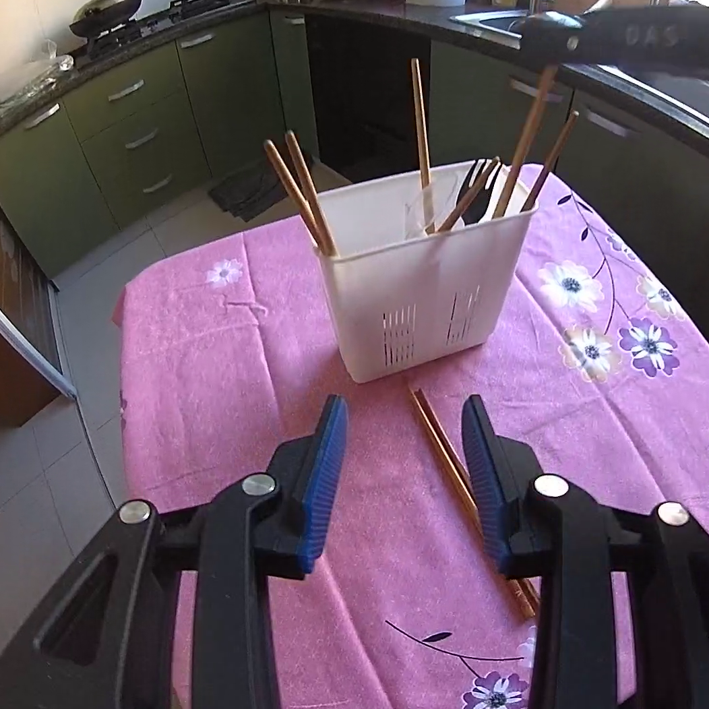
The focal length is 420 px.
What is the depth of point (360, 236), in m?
0.283
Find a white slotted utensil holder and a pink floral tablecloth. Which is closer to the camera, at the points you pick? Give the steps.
White slotted utensil holder: at (426, 295), depth ≈ 27.8 cm
Pink floral tablecloth: at (218, 377), depth ≈ 35.1 cm
Depths: 27.8 < 35.1
Answer: white slotted utensil holder
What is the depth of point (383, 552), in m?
0.263
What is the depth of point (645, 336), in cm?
37.9
